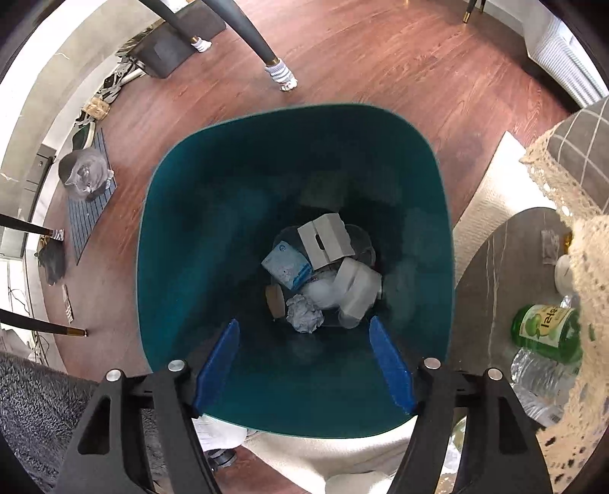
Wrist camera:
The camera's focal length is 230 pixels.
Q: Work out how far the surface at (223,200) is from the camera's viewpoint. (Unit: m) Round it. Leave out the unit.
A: 0.25
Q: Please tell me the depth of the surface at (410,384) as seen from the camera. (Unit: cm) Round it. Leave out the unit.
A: 7
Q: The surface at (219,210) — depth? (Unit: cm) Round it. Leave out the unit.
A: 26
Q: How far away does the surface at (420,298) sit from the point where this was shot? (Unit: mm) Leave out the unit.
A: 162
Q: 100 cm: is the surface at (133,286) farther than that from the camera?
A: No.
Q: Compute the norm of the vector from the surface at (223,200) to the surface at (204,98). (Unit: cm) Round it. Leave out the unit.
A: 52
